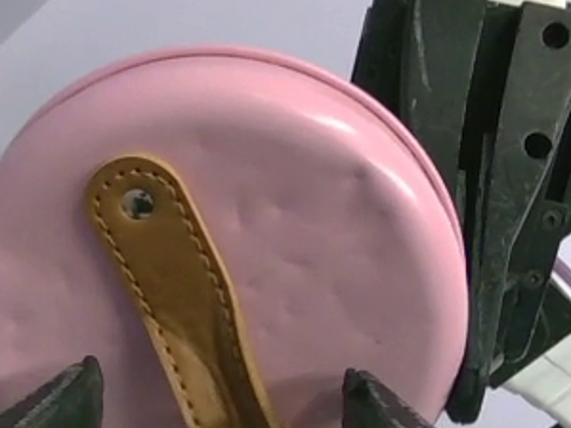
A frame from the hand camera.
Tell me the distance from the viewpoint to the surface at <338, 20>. Maybe 87.4 cm.
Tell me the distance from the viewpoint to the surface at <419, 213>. Maybe 13.9 cm.
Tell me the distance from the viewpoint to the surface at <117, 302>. Maybe 14.3 cm.
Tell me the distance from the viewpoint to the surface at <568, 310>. Maybe 34.6 cm.
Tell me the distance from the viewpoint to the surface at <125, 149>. Maybe 13.3 cm.
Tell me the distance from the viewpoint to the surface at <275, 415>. Maybe 14.7 cm.
